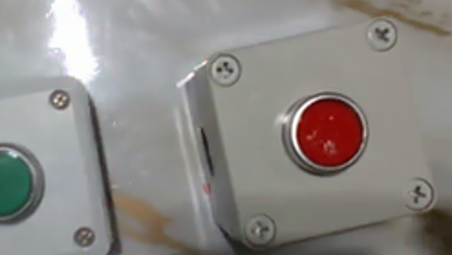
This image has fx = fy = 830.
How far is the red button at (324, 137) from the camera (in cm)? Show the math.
Actual size ≈ 2.5 cm
Edges: (305, 157), (354, 108)
Apparent size = √((354 − 305)² + (157 − 108)²) = 69 px
Depth = focal length × actual size ÷ apparent size = 830 × 2.5 ÷ 69 = 30.1 cm
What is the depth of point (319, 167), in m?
0.29
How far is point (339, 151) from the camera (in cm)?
29.3
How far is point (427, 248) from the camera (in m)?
0.39
